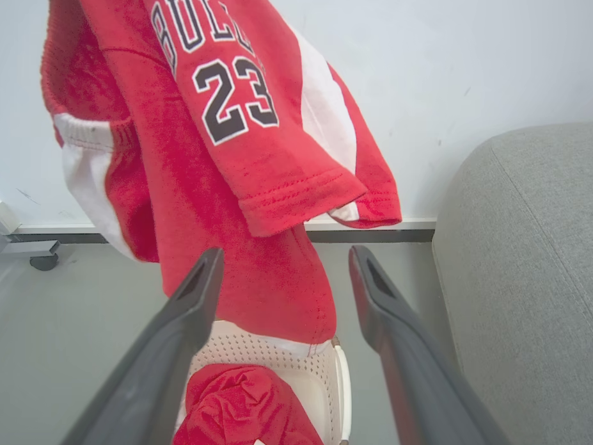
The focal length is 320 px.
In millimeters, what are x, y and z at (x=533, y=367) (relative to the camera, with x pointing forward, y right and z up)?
(263, 215, -130)

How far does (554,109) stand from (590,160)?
0.270 meters

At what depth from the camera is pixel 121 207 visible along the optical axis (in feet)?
0.597

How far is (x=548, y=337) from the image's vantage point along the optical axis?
10.31 inches

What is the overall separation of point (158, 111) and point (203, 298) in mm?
113

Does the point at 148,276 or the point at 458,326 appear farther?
the point at 148,276

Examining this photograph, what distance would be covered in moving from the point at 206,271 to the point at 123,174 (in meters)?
0.108

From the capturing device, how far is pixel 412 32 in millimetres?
526

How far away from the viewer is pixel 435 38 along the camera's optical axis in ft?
1.724

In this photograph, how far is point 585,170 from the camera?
1.133 ft

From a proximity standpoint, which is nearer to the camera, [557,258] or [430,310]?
[557,258]

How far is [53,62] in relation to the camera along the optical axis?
0.154 m

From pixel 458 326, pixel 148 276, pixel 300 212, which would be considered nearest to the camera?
pixel 300 212

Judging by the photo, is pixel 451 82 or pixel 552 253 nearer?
pixel 552 253

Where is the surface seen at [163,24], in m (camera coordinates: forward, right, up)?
(0.146, -0.060, 0.090)

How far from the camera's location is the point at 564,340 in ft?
0.815

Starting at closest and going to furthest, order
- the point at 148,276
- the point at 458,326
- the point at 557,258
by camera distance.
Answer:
the point at 557,258, the point at 458,326, the point at 148,276

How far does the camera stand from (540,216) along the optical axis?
0.335m

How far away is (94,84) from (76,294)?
0.822 metres

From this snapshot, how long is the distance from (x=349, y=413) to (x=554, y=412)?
0.698 ft

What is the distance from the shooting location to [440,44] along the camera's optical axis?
530 millimetres

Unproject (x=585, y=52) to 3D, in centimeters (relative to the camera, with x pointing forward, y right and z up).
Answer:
(49.9, 47.3, 28.0)

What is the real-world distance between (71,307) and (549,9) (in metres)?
1.139
